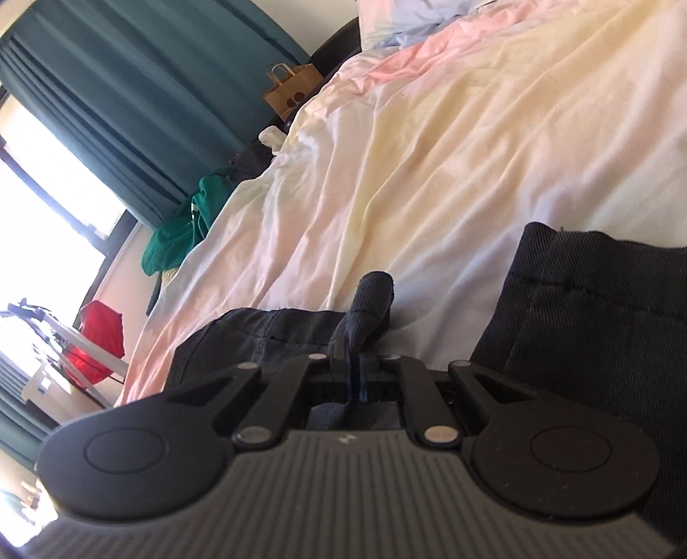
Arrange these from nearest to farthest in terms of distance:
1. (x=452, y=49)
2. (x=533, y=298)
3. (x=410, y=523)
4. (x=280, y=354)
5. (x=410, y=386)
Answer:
(x=410, y=523) < (x=410, y=386) < (x=533, y=298) < (x=280, y=354) < (x=452, y=49)

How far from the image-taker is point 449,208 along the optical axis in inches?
7.27

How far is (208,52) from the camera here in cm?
127.3

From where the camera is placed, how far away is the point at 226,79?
136.0 centimetres

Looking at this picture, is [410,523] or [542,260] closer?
[410,523]

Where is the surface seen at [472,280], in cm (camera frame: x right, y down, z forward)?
(5.8, 0.6, 14.4)

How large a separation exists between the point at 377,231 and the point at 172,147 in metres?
1.475

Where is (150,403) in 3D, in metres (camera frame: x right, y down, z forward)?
(-0.046, 0.032, 0.059)

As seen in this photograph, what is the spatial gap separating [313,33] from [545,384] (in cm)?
182.9

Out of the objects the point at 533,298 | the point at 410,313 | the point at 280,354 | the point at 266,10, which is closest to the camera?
the point at 533,298

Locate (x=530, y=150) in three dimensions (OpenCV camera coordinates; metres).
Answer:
(0.106, -0.068, 0.158)

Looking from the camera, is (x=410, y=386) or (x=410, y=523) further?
(x=410, y=386)

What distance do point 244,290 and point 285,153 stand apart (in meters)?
0.283

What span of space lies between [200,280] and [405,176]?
0.317 metres

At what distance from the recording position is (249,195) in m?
0.452

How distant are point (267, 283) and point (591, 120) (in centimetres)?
29.6

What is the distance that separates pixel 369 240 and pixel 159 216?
1420 millimetres

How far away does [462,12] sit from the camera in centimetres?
41.9

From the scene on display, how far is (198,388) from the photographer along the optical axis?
0.072m

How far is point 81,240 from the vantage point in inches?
50.33

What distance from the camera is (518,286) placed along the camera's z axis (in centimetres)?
11.0

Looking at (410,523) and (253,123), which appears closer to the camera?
(410,523)

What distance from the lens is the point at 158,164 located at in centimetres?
125.8
